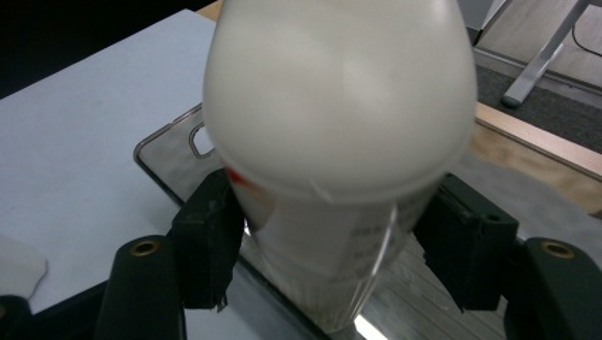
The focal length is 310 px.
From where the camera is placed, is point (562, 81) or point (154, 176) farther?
point (562, 81)

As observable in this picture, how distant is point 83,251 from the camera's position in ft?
0.743

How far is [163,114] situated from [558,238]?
1.109 feet

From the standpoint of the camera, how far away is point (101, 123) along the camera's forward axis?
0.998ft

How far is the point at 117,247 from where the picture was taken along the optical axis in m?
0.227

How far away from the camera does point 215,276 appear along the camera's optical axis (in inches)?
2.83

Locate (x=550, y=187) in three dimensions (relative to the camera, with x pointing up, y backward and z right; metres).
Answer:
(-0.011, -0.179, 0.146)

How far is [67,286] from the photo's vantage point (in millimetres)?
212

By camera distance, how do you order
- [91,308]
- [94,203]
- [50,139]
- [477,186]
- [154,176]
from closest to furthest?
[91,308] < [154,176] < [477,186] < [94,203] < [50,139]

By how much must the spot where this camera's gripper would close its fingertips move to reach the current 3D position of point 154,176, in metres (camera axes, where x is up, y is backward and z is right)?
(0.003, -0.060, -0.091)

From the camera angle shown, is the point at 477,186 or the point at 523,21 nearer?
the point at 477,186

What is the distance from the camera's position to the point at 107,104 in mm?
322

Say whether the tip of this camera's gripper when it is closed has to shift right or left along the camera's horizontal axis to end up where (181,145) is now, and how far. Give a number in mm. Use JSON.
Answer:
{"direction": "left", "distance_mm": 81}

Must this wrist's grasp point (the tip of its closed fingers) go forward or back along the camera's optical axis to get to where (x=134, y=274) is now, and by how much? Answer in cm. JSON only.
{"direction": "back", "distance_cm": 5.3}

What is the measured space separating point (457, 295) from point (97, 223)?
0.257 m

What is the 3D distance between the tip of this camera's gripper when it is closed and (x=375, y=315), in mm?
123

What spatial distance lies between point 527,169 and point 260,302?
18.4 cm

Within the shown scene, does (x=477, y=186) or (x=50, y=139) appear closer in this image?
(x=477, y=186)

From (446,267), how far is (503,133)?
0.441ft

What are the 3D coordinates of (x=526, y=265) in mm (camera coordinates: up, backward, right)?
(-20, -64, 47)

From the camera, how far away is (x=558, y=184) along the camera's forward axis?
6.88 inches

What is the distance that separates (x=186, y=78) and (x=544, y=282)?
35.4cm

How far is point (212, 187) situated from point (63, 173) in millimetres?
262

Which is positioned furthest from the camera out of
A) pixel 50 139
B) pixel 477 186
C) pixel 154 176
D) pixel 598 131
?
pixel 598 131

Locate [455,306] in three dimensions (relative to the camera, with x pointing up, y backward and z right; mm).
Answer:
(-86, -193, 97)

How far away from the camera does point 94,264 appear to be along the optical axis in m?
0.220

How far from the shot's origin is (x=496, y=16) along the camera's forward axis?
58.12 inches
